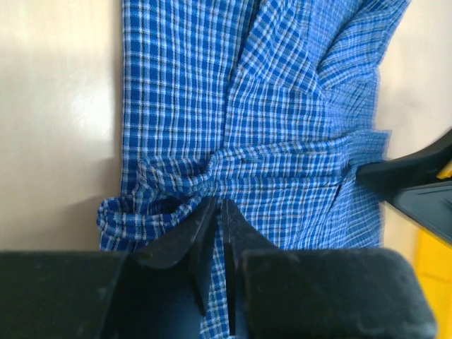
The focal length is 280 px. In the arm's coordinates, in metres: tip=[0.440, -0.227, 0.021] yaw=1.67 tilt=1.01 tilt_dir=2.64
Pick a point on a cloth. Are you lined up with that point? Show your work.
Cloth: at (250, 94)
Going straight down, the gripper lands at: (217, 203)
Gap right in the picture ≈ 0.024 m
Gap up in the picture ≈ 0.060 m
Picture right, in the arm's axes = (cos(yaw), sin(yaw)) = (cos(1.67), sin(1.67)) = (-0.099, 0.995)
Picture up, in the arm's axes = (-sin(yaw), cos(yaw)) = (-0.995, -0.099)
Move = gap right × picture right + gap up × picture up = 0.024 × (-0.099, 0.995) + 0.060 × (-0.995, -0.099) = (-0.062, 0.018) m
New position = tip + move = (0.440, -0.227) + (-0.062, 0.018) = (0.378, -0.209) m
Distance to move = √((-0.062)² + 0.018²) = 0.065 m
Lined up (within 0.02 m)? 0.065 ≥ 0.02, so no
